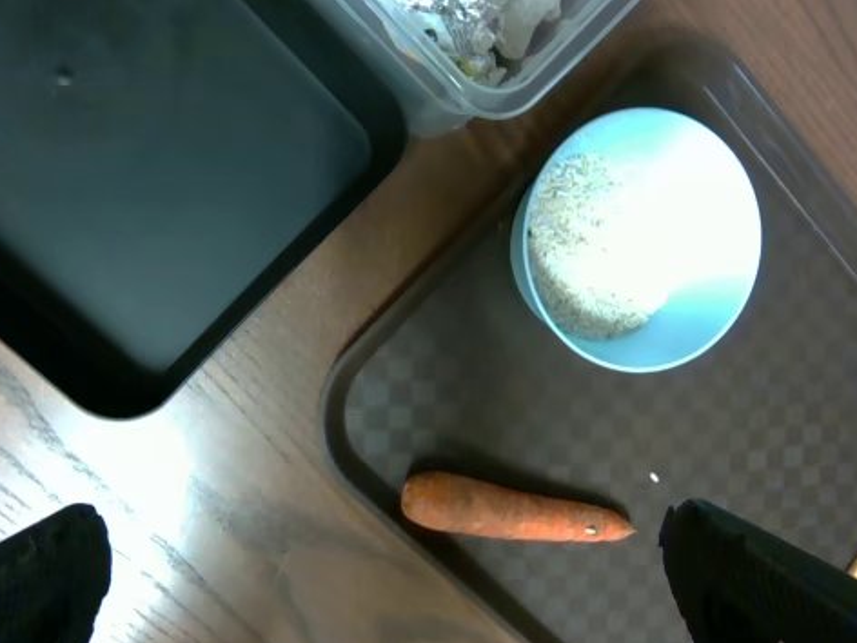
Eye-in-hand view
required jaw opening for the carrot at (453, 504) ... 22 mm.
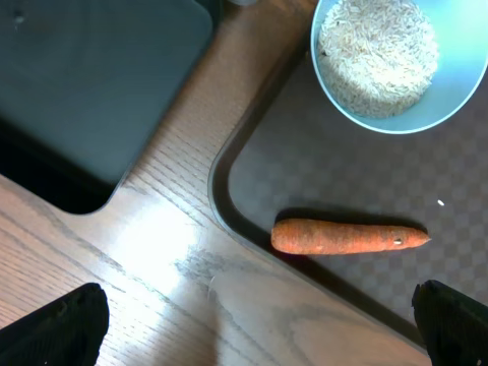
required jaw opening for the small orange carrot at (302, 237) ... 23 mm.
